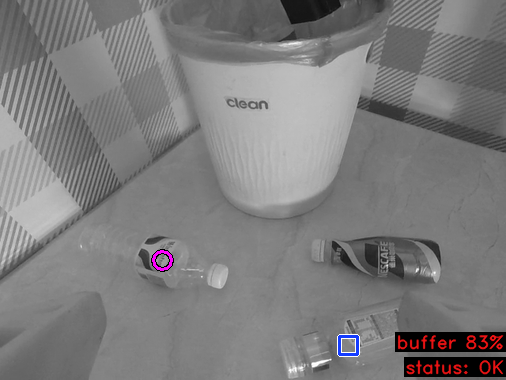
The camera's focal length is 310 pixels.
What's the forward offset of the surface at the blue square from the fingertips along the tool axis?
approximately 6 inches
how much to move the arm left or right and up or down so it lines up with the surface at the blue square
4 inches right, 9 inches down
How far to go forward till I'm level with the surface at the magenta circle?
approximately 10 inches
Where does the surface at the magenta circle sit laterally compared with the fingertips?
5 inches left
